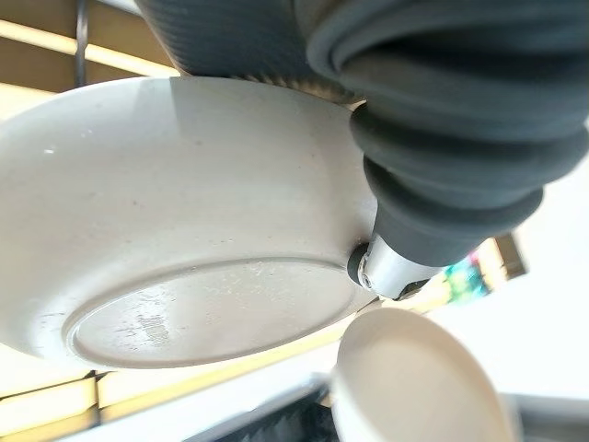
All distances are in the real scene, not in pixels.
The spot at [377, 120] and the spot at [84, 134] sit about 3.0 in from each other.
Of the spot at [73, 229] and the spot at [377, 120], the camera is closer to the spot at [377, 120].
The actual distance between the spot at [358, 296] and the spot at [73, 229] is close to 5.9 in.
